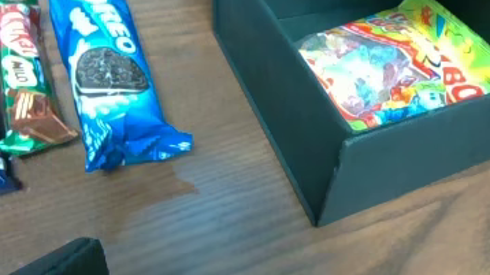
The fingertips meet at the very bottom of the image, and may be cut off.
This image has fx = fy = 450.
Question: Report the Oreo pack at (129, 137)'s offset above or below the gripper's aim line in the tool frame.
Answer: down by 46 millimeters

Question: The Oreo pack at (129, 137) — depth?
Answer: around 236 millimeters

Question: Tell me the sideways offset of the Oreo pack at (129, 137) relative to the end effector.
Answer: left by 94 millimeters

